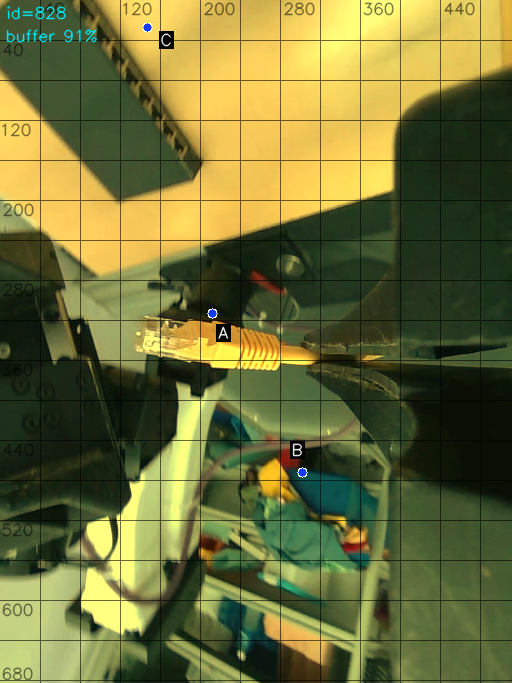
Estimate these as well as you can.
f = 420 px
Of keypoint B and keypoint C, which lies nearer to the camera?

keypoint C

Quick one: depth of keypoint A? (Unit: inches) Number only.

16.8

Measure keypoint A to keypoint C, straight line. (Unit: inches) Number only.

9.3

